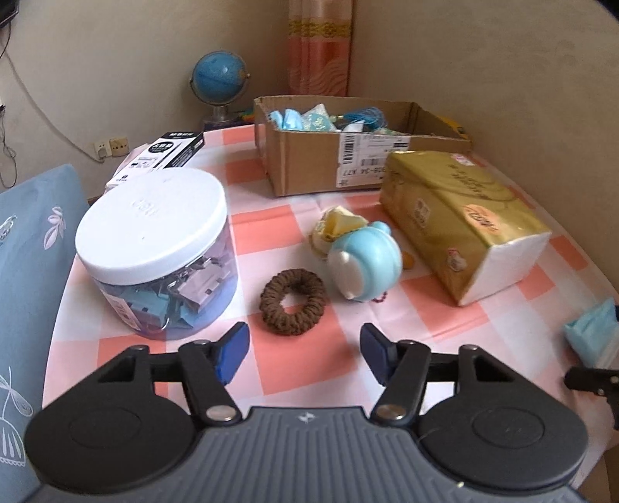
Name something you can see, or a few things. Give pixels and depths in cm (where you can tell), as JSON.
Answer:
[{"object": "brown scrunchie", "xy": [293, 306], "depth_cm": 18.9}, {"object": "white lid", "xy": [155, 240], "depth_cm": 13.0}, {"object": "open cardboard box", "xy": [310, 163], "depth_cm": 25.2}, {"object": "black-and-white carton", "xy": [170, 153], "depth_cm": 31.6}, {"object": "blue plush toy", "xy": [364, 267], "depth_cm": 16.4}, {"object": "blue cushion", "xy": [27, 271]}]

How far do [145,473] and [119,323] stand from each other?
0.559ft

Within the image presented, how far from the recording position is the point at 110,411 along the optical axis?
0.050 meters

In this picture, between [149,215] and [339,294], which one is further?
[339,294]

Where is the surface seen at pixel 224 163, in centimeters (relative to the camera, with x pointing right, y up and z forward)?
(-10.1, 12.1, 33.5)

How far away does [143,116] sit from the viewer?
0.966 m

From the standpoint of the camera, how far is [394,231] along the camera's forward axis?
0.247 m

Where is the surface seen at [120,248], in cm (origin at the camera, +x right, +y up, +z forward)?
(-9.5, 0.6, 12.6)

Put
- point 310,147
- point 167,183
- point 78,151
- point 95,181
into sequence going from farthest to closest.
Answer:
point 95,181
point 78,151
point 310,147
point 167,183

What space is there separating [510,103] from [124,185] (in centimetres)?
51.2

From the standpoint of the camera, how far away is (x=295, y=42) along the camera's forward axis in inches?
28.75

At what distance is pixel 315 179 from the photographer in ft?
0.876

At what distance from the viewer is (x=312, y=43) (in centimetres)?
66.0

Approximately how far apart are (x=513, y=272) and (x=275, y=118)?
0.269 metres

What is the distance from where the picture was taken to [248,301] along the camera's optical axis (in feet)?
0.630

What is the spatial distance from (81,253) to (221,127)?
0.955m

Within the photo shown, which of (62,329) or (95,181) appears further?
(95,181)

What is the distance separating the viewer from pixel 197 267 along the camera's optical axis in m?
0.145
